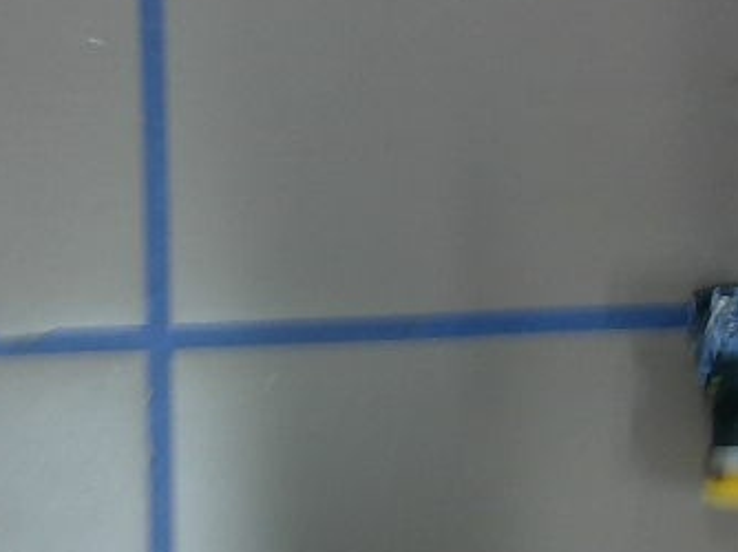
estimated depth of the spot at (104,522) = 38.8 cm
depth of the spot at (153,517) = 38.9 cm
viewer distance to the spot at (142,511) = 38.9 cm
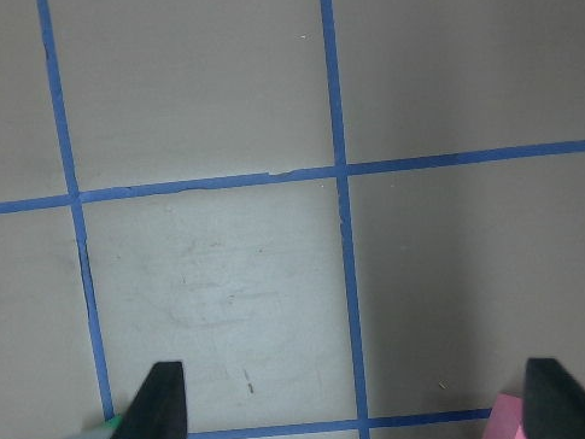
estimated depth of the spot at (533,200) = 48.2 cm
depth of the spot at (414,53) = 47.9 cm
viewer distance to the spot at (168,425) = 12.4 cm
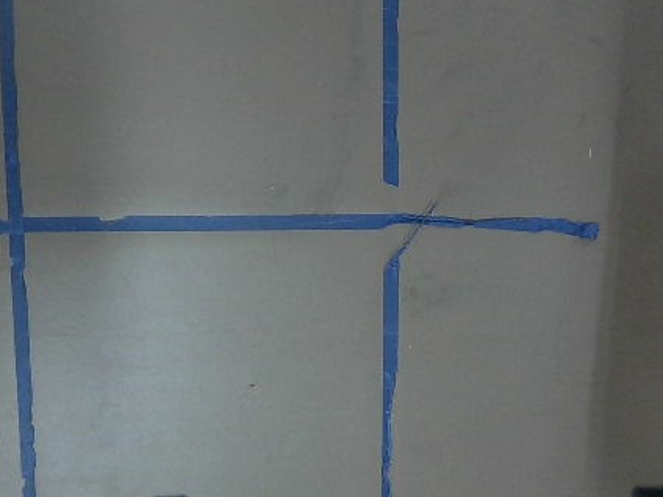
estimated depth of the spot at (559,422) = 48.4 cm
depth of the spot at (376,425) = 48.7 cm
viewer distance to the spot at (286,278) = 47.6 cm
